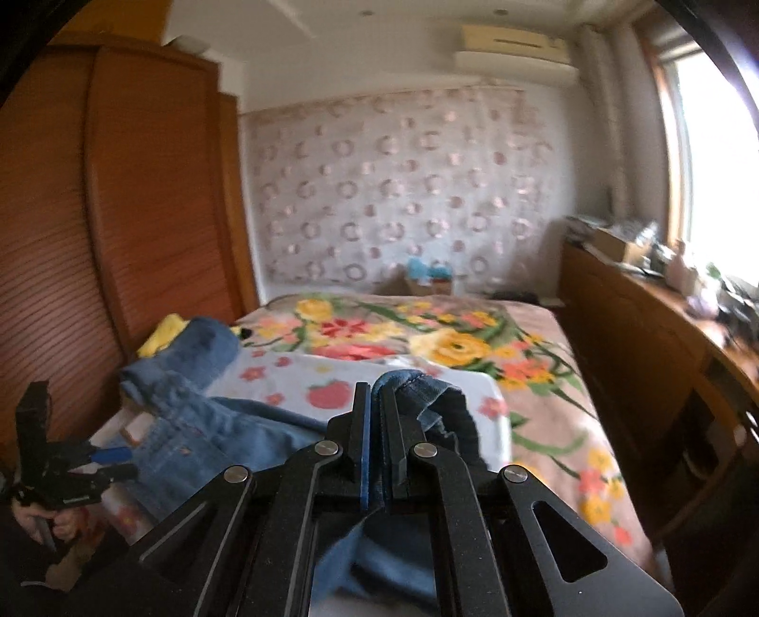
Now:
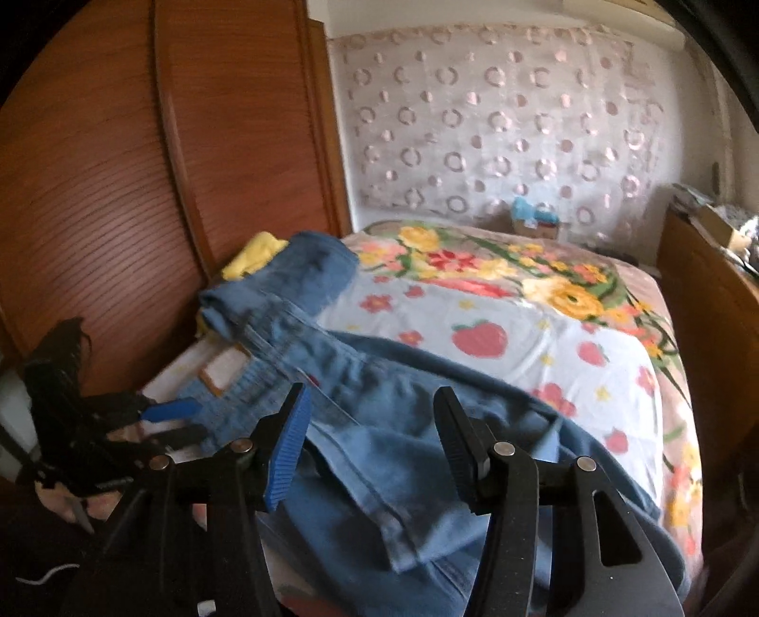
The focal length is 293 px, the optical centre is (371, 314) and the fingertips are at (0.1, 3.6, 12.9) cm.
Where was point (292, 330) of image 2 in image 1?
[183, 396]
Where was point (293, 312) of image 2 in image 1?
[183, 383]
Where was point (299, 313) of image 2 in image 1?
[188, 383]
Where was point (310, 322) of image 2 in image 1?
[196, 390]
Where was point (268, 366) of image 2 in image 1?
[169, 423]
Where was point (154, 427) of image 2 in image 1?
[100, 464]
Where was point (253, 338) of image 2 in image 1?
[158, 403]
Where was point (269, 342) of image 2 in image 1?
[169, 405]
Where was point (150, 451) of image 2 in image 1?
[100, 479]
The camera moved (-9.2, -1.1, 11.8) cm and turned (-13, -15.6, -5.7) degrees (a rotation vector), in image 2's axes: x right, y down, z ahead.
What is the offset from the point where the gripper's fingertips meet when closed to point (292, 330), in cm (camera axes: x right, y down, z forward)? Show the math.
In image 1: (183, 396)
Lens distortion: too large to triangulate
Depth ~ 34.5 cm
Right of the camera ~ -9.5 cm
Down from the camera ~ 2.0 cm
From the fingertips = (right, down, depth) - fingertips = (-9.5, 2.0, 34.5) - (0.1, 3.6, 12.9) = (-9.6, -1.6, 21.6) cm
Between the fingers? no
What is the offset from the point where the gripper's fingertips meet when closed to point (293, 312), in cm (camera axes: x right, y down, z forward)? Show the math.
In image 1: (183, 383)
Lens distortion: too large to triangulate
Depth ~ 34.9 cm
Right of the camera ~ -9.5 cm
Down from the camera ~ -0.2 cm
From the fingertips = (right, down, depth) - fingertips = (-9.5, -0.2, 34.9) - (0.1, 3.6, 12.9) = (-9.6, -3.8, 22.0) cm
Between the fingers? no
